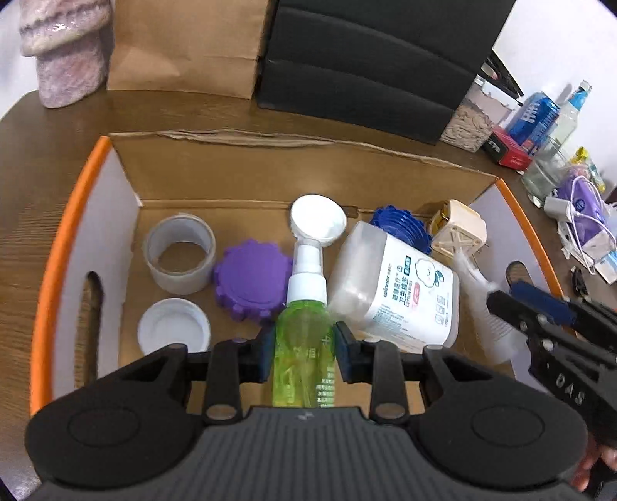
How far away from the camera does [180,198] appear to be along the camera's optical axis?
0.20m

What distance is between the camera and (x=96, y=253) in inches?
4.88

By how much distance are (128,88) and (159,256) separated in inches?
10.90

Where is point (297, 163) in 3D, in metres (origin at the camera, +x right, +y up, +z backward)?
(-0.007, 0.064, -0.189)

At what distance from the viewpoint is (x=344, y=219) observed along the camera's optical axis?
21.2 cm

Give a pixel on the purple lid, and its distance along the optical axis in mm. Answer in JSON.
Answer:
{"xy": [253, 278], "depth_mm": 169}

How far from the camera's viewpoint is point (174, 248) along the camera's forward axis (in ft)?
0.59

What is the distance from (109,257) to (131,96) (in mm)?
262

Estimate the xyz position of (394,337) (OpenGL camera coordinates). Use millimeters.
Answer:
(49, -45, -154)

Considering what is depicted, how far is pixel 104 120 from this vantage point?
23.7 cm

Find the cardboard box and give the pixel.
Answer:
(50,269)

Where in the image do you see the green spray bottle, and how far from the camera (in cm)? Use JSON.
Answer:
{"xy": [303, 370], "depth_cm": 13.0}

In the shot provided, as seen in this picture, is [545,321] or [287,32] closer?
[545,321]

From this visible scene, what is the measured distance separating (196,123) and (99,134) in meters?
0.11

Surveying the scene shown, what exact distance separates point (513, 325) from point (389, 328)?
0.09 m

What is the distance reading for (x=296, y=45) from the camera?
24.5cm

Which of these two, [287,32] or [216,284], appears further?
[287,32]

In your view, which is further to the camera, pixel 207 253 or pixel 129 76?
pixel 129 76

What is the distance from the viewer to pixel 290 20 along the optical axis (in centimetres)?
21.9

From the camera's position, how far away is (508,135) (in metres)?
0.44
